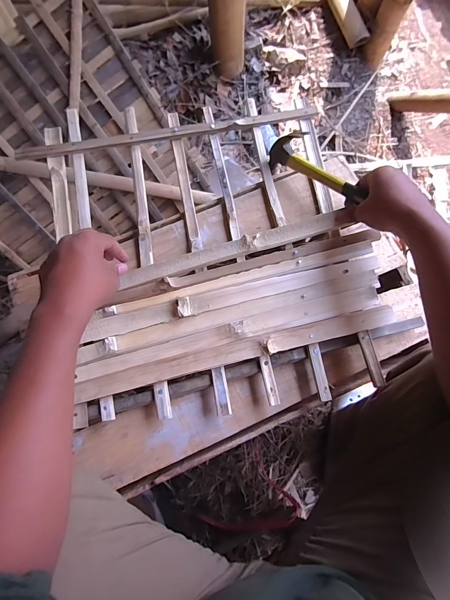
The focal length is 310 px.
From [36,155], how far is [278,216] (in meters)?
0.412

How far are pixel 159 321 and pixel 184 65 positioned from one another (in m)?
0.909

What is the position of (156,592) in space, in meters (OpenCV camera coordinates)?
(-0.073, 0.314, 0.337)

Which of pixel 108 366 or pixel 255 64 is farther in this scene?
pixel 255 64

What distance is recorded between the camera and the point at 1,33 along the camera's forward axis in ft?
2.010

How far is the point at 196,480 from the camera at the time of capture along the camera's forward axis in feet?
2.335

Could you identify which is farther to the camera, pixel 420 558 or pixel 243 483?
pixel 243 483

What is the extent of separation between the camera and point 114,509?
38.1 centimetres

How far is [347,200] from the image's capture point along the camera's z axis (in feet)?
1.551

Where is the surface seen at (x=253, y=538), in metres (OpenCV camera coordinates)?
(0.066, 0.546, 0.719)

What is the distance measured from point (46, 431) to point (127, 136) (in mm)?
466

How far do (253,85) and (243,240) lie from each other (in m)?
0.771

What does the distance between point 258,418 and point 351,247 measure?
0.285m

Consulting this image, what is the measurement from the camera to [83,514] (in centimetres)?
33.4

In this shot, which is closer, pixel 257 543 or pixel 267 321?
pixel 267 321

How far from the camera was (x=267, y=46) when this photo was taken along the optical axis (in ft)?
3.228

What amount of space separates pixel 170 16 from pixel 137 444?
113.4 cm

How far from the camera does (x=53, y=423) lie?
29.9 centimetres

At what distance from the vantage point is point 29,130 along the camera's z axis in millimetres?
661

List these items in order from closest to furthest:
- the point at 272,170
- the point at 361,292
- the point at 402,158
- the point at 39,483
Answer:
the point at 39,483, the point at 361,292, the point at 272,170, the point at 402,158

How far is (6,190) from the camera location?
27.29 inches

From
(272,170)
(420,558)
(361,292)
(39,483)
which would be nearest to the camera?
(39,483)

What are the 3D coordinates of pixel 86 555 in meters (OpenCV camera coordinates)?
(-0.135, 0.250, 0.306)
